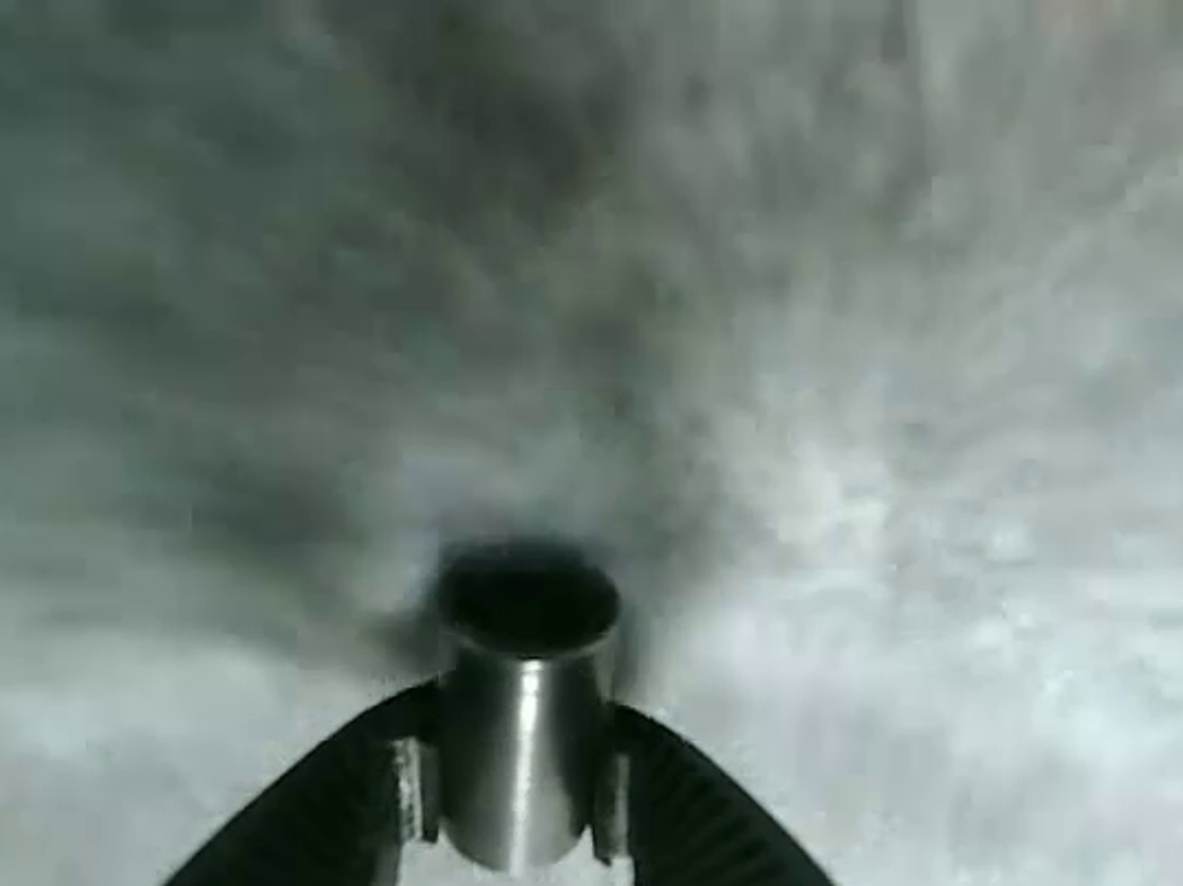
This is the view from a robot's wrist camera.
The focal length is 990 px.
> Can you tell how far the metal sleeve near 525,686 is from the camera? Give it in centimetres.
about 10.7 cm
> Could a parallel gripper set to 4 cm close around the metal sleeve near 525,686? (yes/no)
yes
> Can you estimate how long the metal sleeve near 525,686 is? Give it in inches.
about 1.6 in
